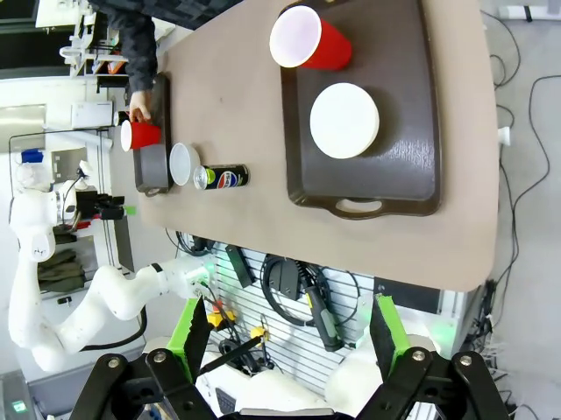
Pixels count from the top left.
Input: Between the cup at (302, 39) and the can at (216, 177), which has the larger pixel column number, counting from the image's left edge: the cup at (302, 39) or the can at (216, 177)?
[A] the cup
[B] the can
Output: [A] the cup
Input: Using only one horizontal arrow key, which one, left or right, walks a crosshair from the cup at (302, 39) onto the can at (216, 177)?
[A] left
[B] right
Output: [A] left
Input: If I poke the tray at (396, 174) on its left side, will it slide toward the centre of the photo?
[A] yes
[B] no
Output: [B] no
